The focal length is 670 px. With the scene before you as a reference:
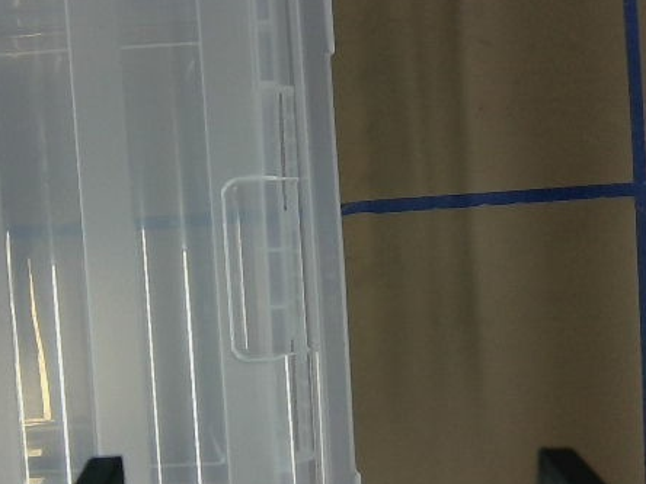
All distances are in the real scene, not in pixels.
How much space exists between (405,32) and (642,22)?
173 mm

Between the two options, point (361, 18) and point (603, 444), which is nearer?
point (361, 18)

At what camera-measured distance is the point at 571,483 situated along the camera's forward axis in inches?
5.29

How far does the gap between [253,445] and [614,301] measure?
29.2cm

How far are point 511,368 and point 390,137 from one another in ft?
0.632

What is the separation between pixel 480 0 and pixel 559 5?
0.057 metres

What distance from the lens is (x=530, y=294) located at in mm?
507

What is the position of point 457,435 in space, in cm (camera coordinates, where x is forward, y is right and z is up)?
(51.0, 9.9, -14.3)

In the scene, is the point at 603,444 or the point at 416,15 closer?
the point at 416,15

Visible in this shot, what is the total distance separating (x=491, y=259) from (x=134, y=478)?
0.943 feet

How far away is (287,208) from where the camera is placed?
359 millimetres

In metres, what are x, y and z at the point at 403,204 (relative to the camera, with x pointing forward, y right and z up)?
(0.496, 0.059, 0.028)

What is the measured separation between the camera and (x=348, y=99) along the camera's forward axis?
0.487 meters

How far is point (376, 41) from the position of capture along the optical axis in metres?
0.486

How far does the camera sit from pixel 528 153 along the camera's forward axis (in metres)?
0.499

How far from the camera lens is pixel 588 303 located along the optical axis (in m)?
0.510

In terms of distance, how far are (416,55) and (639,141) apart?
6.89 inches

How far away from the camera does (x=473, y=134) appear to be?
496 millimetres

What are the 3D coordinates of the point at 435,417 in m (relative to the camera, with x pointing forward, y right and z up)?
(0.508, 0.083, -0.130)

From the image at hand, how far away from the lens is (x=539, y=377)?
0.511m
